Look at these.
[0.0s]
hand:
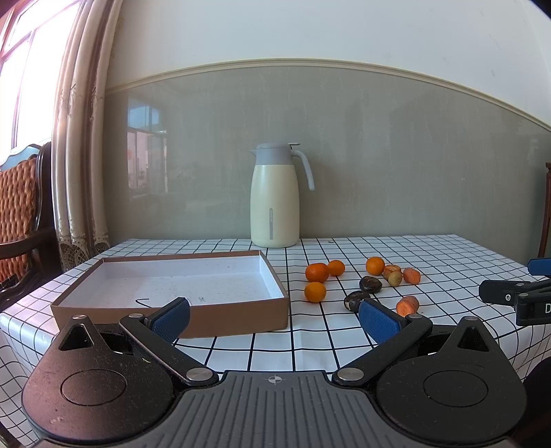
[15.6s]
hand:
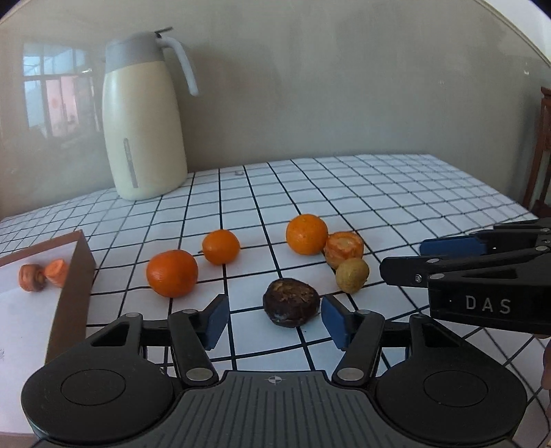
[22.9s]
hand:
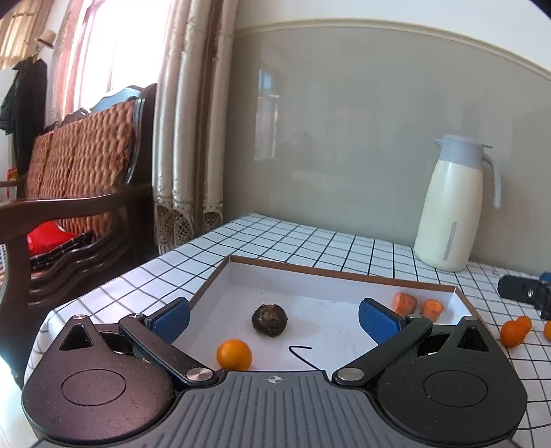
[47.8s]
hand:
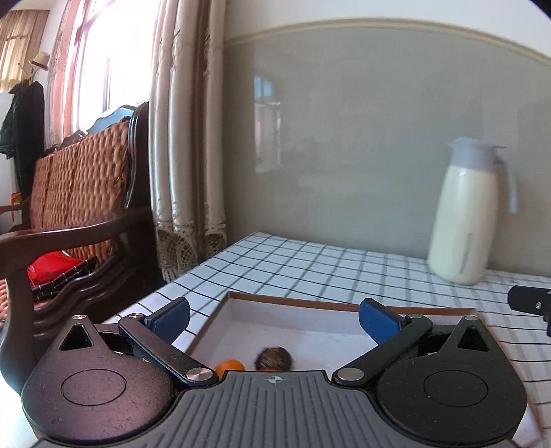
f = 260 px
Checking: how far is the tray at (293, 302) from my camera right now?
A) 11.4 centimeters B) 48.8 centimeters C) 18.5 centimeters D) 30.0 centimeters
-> D
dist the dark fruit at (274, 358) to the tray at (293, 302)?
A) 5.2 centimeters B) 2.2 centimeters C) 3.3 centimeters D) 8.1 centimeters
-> D
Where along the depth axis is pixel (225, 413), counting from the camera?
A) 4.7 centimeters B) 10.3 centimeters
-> A
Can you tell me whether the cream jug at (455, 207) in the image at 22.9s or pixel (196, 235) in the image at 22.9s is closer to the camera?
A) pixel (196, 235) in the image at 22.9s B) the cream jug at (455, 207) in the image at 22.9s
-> B
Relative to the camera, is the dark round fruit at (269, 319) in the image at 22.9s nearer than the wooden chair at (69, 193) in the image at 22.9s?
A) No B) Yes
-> B
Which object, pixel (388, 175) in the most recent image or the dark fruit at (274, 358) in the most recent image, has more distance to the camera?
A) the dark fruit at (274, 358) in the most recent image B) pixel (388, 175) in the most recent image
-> B
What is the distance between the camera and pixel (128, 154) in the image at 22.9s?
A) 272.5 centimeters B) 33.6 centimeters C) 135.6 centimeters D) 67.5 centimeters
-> D
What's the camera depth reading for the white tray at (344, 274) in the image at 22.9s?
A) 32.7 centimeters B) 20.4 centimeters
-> A
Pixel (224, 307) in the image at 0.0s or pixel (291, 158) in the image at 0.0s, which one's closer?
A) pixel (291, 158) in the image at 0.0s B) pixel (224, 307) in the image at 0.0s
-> B
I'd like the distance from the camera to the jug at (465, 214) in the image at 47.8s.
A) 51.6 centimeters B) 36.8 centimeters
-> B
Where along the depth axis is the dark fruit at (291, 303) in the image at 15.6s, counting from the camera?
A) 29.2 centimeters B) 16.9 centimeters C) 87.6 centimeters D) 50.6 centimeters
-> B
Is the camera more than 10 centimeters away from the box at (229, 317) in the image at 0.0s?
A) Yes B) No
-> A
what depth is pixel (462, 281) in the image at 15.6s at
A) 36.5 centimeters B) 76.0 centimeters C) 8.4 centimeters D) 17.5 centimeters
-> C
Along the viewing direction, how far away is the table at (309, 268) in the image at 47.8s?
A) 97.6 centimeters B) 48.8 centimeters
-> B
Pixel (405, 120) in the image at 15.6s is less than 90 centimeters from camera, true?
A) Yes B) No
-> A
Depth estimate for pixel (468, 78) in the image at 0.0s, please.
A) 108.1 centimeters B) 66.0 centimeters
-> B
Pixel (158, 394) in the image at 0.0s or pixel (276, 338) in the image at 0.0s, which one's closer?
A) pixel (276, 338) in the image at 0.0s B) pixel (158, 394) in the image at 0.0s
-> B
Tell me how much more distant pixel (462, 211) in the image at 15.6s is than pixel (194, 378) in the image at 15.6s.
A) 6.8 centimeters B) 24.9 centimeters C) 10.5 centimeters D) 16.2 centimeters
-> B
